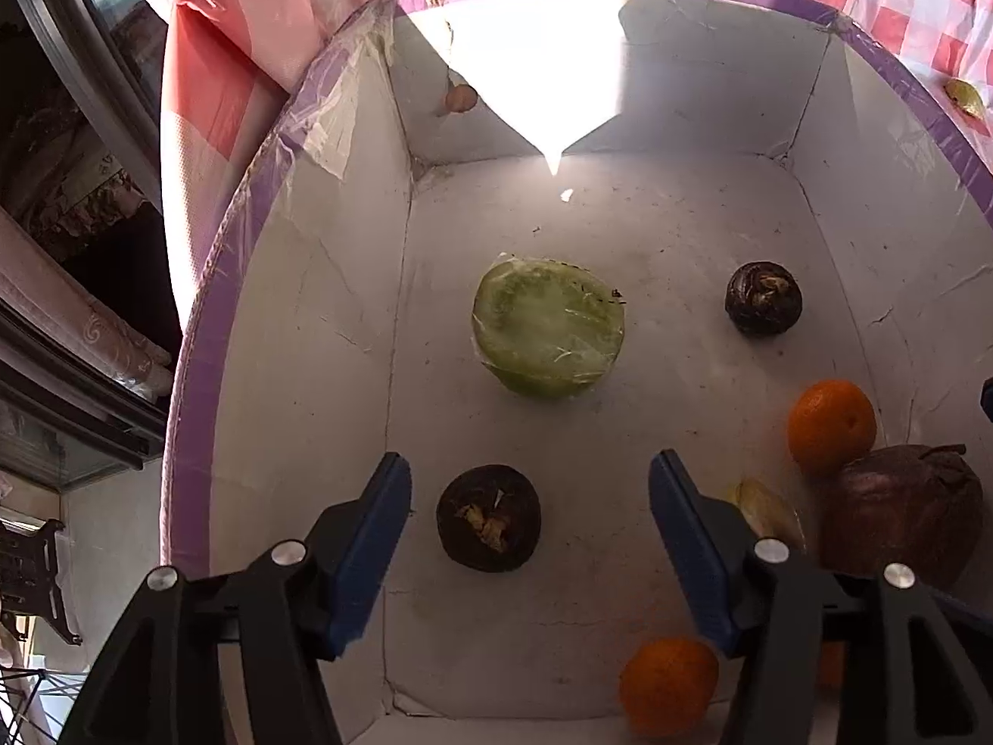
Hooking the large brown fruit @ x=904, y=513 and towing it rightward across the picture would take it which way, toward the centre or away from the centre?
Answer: away from the centre
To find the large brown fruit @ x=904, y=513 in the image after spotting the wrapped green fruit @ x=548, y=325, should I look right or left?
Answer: right
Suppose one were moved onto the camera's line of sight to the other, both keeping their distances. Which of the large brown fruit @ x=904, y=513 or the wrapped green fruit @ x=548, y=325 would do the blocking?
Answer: the large brown fruit
